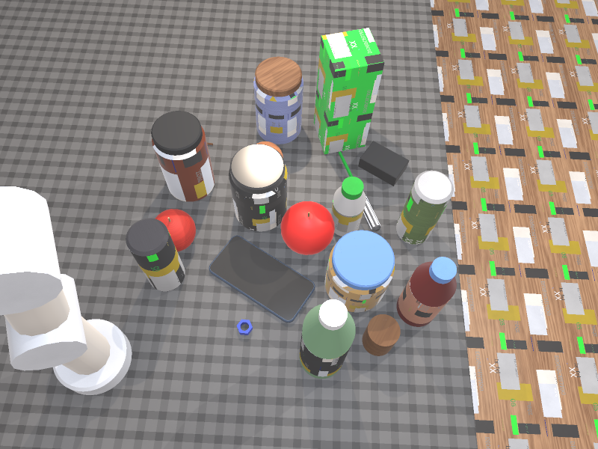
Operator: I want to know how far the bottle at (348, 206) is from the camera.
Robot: around 72.8 cm
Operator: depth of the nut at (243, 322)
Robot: around 72.8 cm
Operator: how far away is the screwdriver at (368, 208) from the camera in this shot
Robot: around 81.1 cm
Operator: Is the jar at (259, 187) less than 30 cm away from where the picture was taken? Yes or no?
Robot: no
